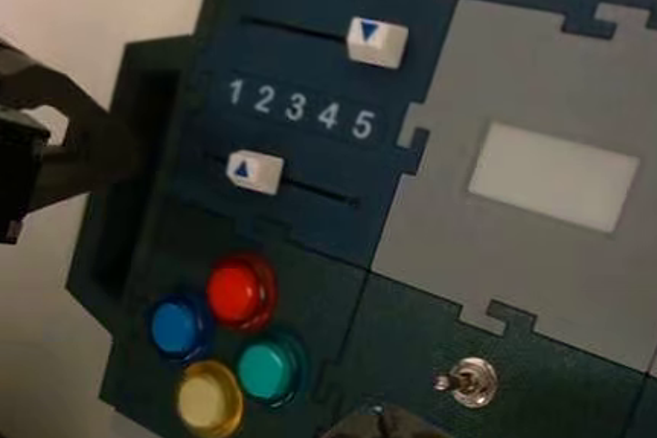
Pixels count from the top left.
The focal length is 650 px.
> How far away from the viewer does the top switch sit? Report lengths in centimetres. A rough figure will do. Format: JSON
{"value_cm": 22}
